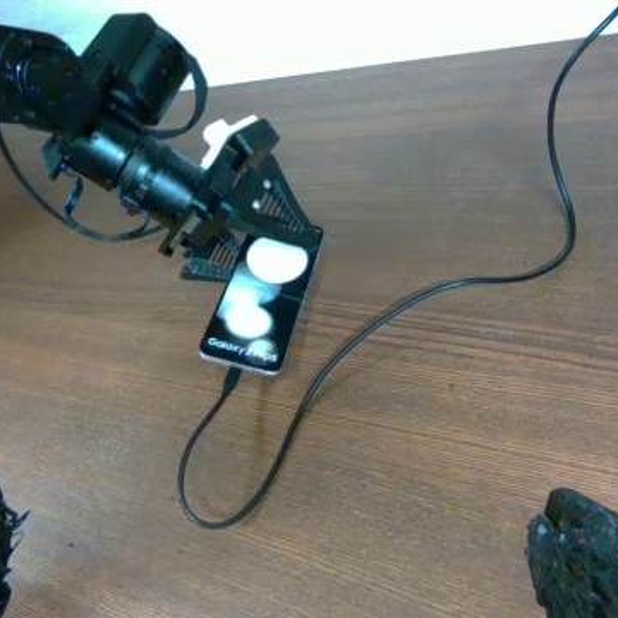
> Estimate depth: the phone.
48.3 cm
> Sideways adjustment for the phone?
2.3 cm left
